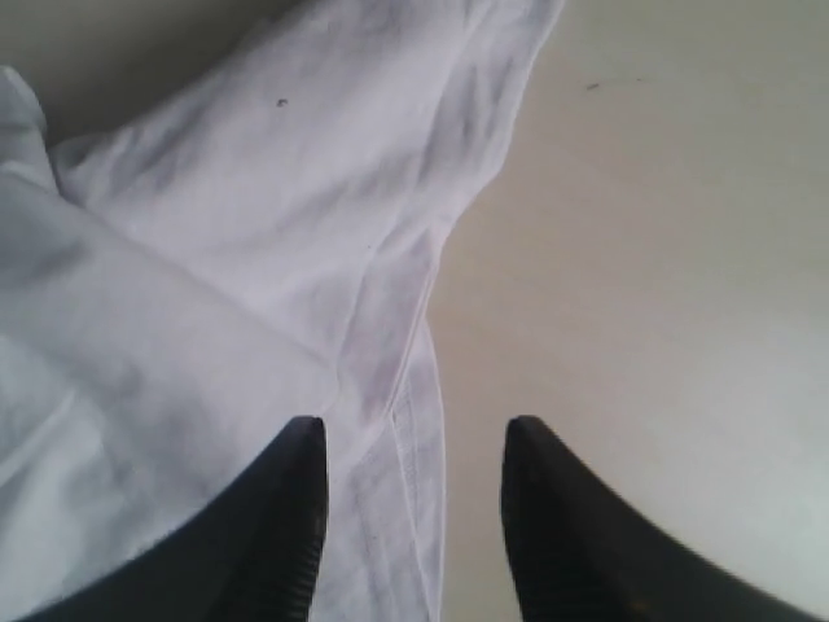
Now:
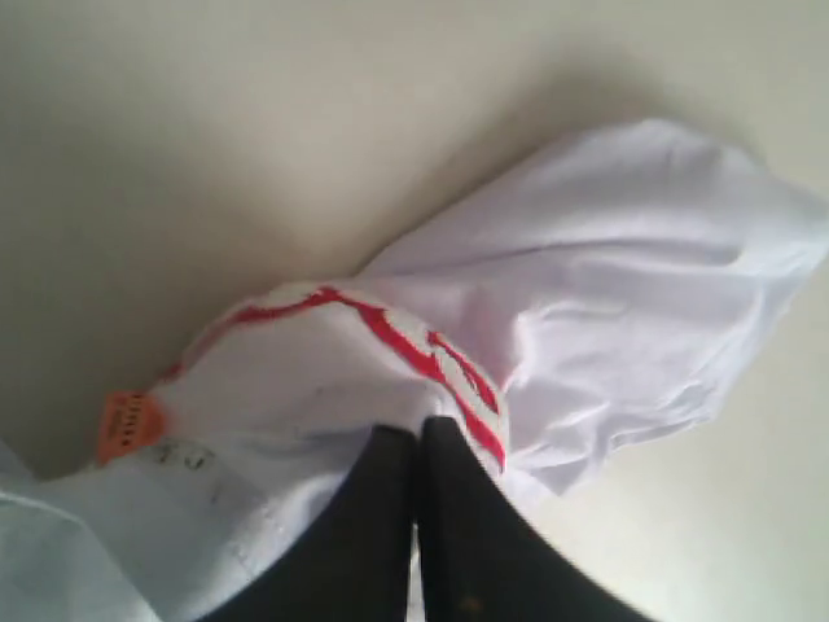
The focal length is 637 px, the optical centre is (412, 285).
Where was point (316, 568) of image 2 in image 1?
on the gripper
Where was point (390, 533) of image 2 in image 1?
on the gripper
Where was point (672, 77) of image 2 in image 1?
out of view
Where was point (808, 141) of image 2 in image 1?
out of view
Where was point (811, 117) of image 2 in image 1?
out of view
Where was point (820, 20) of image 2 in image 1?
out of view
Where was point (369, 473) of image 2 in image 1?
on the gripper
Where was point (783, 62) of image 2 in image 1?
out of view
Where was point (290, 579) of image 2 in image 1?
on the gripper
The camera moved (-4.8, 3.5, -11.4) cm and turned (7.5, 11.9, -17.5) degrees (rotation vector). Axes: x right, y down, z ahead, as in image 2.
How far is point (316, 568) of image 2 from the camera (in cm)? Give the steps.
Match in image 1: it moves with the camera, so can't triangulate
Depth ≈ 7.0 cm
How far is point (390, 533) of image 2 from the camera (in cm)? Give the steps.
Match in image 1: it moves with the camera, so can't triangulate
Depth ≈ 7.9 cm
